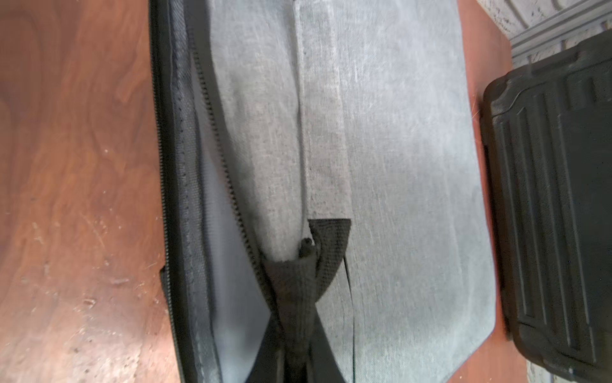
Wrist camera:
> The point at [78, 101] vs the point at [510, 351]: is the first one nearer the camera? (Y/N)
Y
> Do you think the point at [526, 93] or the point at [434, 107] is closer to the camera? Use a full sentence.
Measured from the camera, the closer of the point at [526, 93] and the point at [434, 107] is the point at [434, 107].
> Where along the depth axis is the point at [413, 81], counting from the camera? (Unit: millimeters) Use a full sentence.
The picture puts the point at [413, 81] at a depth of 167 millimeters.
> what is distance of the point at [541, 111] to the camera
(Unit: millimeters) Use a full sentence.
The estimated depth of the point at [541, 111] from the camera is 266 millimeters.
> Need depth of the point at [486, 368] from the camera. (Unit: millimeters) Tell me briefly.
The depth of the point at [486, 368] is 285 millimeters.
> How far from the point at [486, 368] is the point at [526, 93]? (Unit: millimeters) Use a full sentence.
The direct distance between the point at [526, 93] and the point at [486, 368] works out to 341 millimeters.
